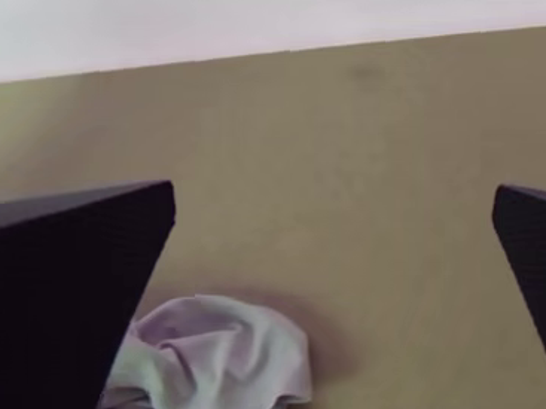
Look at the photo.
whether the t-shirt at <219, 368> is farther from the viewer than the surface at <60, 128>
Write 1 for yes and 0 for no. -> 0
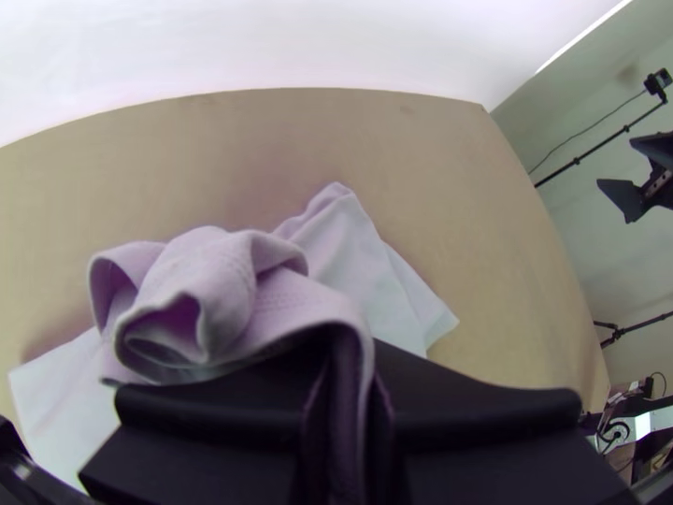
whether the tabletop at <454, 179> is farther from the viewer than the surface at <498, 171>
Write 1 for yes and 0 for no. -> 0
